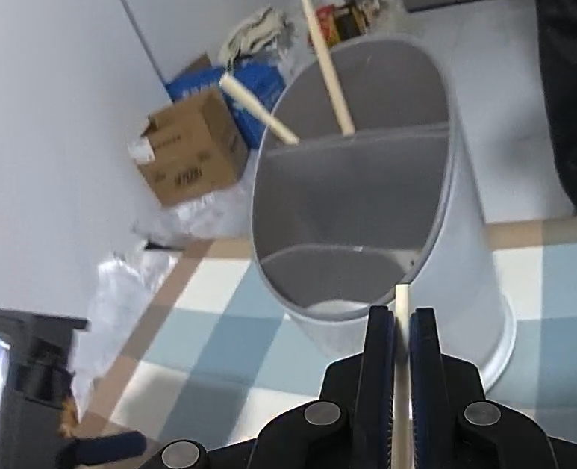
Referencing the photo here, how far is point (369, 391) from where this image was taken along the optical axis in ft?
0.281

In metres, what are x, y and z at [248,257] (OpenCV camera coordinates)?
(-0.038, 0.021, 0.434)

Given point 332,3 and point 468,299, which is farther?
point 332,3

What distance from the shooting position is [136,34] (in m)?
1.303

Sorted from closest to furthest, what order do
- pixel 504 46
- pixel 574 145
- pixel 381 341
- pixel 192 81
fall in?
1. pixel 381 341
2. pixel 574 145
3. pixel 192 81
4. pixel 504 46

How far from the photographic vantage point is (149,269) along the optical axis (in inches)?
45.95

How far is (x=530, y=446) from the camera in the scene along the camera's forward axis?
0.205 ft

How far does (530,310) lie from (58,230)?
1.124 meters

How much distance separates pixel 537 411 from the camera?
20.6cm

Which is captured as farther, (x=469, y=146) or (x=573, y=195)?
(x=469, y=146)

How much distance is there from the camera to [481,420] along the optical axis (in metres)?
0.072

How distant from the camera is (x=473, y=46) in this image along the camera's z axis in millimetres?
1603

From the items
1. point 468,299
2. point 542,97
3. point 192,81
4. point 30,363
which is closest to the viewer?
point 30,363

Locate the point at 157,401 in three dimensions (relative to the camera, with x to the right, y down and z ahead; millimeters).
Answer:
(-110, 132, 344)

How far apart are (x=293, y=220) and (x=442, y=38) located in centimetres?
189.3

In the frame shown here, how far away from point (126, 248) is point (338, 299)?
3.834 feet

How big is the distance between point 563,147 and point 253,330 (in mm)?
353

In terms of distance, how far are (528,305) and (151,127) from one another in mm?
1235

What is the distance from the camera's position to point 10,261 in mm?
970

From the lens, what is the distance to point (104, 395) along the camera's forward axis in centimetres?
37.6

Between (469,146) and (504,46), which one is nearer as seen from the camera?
(469,146)

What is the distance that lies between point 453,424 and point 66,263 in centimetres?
119.9

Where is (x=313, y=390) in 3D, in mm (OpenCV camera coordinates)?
(13, 102, 292)
